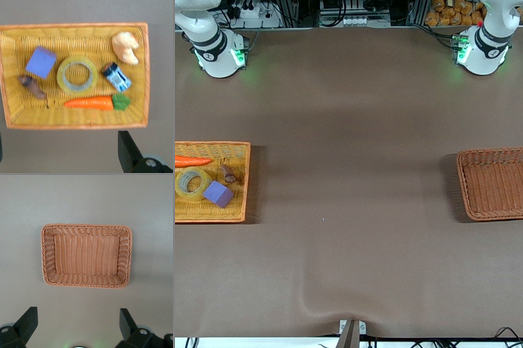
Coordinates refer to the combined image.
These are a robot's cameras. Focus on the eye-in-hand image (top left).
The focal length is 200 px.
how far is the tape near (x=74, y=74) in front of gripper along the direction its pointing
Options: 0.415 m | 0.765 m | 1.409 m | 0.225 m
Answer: 0.415 m
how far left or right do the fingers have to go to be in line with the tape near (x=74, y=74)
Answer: right by 0.019 m
